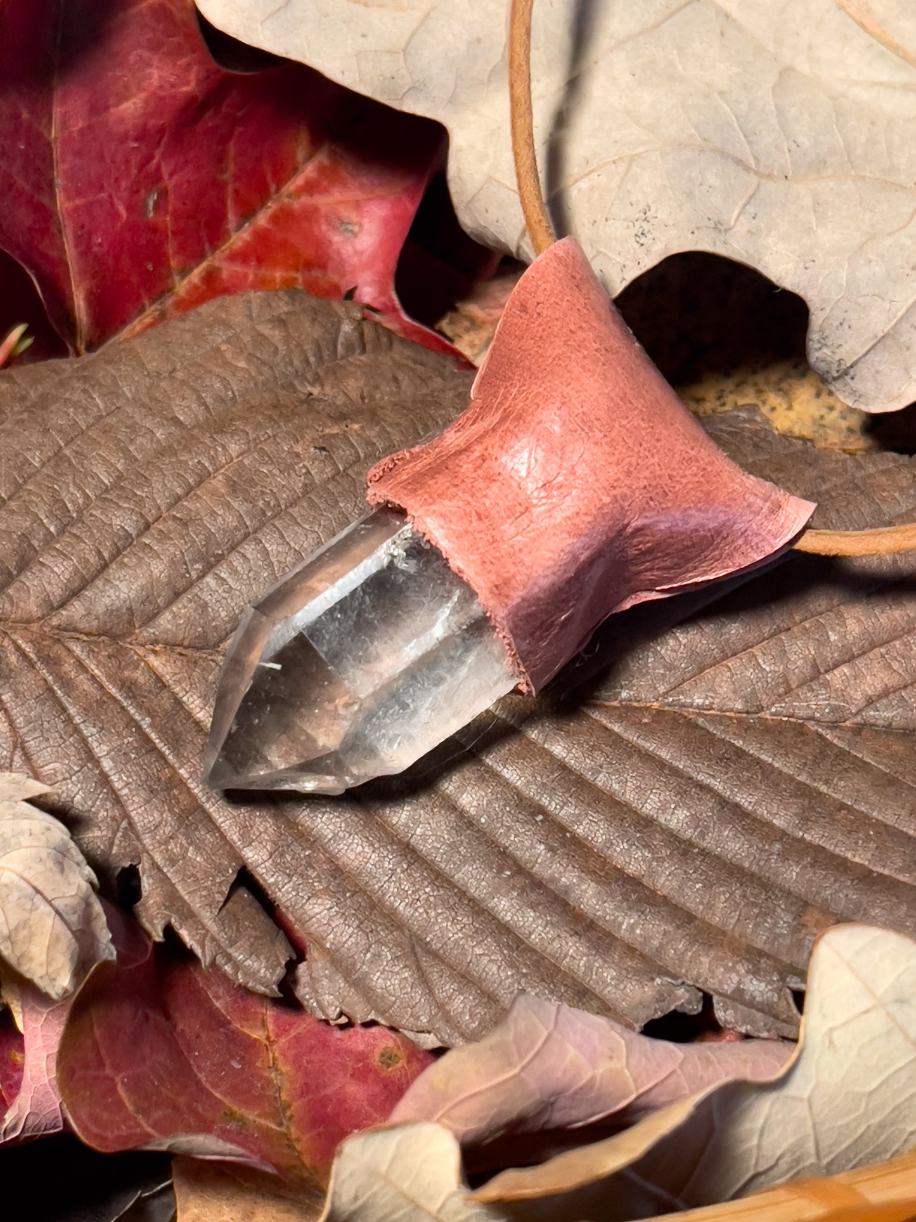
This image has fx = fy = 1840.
Relative to the camera, the pink leather setting sits at a depth of 150mm.
Relative to the camera, the spot at x=855, y=387 sits at a depth of 180mm.
Relative to the camera, the dried leaf near x=572, y=1073 sits at a depth of 148mm.
Relative to the camera, the crystal pendant sits at a depth of 157mm.
Relative to the camera, the spot at x=328, y=246 sits at a depth of 196mm.
Relative to the camera, the spot at x=606, y=886 sits at a depth of 164mm.
A straight line from the pink leather setting near x=577, y=477 to the crystal pendant near x=353, y=665 would be 25mm long.
